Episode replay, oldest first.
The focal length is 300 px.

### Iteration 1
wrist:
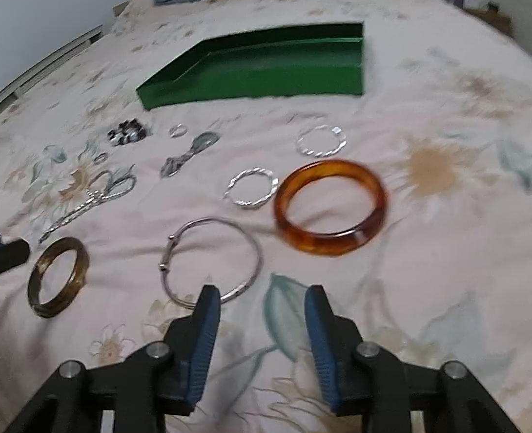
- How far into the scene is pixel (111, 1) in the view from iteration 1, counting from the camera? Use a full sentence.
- Pixel (111, 1) in the view from iteration 1 lies at roughly 1637 mm from the camera.

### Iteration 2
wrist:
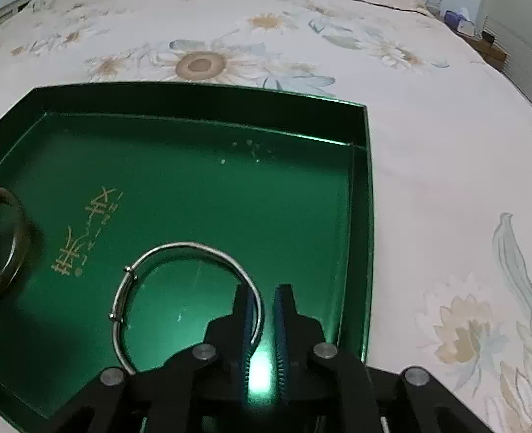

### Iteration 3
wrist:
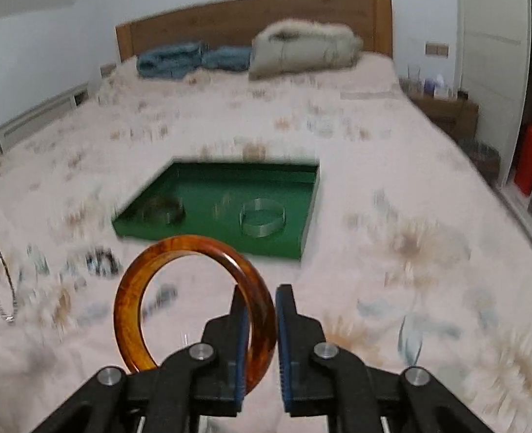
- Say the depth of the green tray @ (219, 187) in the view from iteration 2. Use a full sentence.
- The distance between the lens and the green tray @ (219, 187) in the view from iteration 2 is 173 mm.

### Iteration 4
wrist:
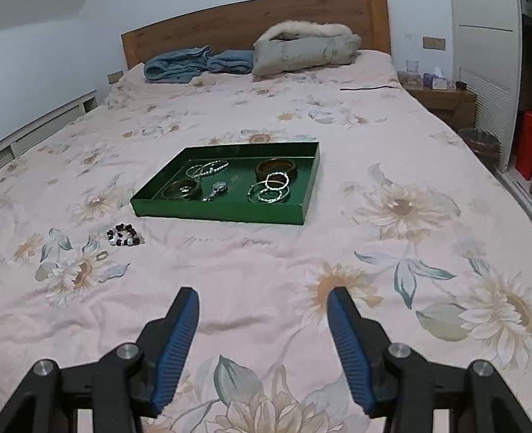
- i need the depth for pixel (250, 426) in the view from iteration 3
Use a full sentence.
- By my estimate, pixel (250, 426) in the view from iteration 3 is 214 mm from the camera.
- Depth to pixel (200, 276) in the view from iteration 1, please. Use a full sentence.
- Pixel (200, 276) in the view from iteration 1 appears at a camera distance of 185 mm.
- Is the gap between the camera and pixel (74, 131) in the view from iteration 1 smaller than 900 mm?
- yes
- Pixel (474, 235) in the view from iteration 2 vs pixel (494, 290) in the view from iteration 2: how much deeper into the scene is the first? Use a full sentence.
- Along the optical axis, pixel (474, 235) in the view from iteration 2 is offset behind pixel (494, 290) in the view from iteration 2 by 24 mm.
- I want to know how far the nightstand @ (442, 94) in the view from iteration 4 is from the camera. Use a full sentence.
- The range from the camera to the nightstand @ (442, 94) in the view from iteration 4 is 1356 mm.
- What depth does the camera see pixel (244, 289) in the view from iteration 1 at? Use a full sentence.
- Pixel (244, 289) in the view from iteration 1 sits 172 mm from the camera.
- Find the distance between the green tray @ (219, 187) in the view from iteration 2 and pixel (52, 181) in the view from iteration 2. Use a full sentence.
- A string stretched from the green tray @ (219, 187) in the view from iteration 2 to pixel (52, 181) in the view from iteration 2 would measure 127 mm.
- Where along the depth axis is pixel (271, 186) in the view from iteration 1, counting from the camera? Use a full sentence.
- The estimated depth of pixel (271, 186) in the view from iteration 1 from the camera is 225 mm.
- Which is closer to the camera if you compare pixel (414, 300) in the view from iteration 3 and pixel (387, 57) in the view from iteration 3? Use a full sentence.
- Comparing pixel (414, 300) in the view from iteration 3 and pixel (387, 57) in the view from iteration 3, the smaller distance from the camera belongs to pixel (414, 300) in the view from iteration 3.
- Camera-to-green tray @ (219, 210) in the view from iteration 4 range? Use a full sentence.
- From where the picture was taken, the green tray @ (219, 210) in the view from iteration 4 is about 441 mm away.
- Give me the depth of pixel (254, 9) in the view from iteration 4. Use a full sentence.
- The estimated depth of pixel (254, 9) in the view from iteration 4 from the camera is 1577 mm.
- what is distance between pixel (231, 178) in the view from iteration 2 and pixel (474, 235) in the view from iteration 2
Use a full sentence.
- The distance of pixel (231, 178) in the view from iteration 2 from pixel (474, 235) in the view from iteration 2 is about 153 mm.
